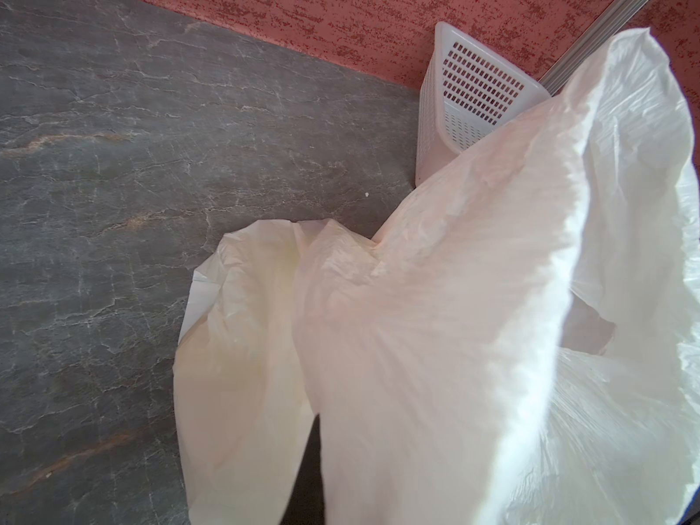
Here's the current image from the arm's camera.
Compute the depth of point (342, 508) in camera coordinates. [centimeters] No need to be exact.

I'd say 6 cm.

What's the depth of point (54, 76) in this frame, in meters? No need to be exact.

Approximately 0.29 m.

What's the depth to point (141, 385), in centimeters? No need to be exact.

Point (141, 385) sits about 21 cm away.

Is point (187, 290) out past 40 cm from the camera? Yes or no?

No.

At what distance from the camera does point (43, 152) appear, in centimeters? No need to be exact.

The depth is 25 cm.

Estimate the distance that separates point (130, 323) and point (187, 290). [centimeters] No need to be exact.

I'd say 5 cm.

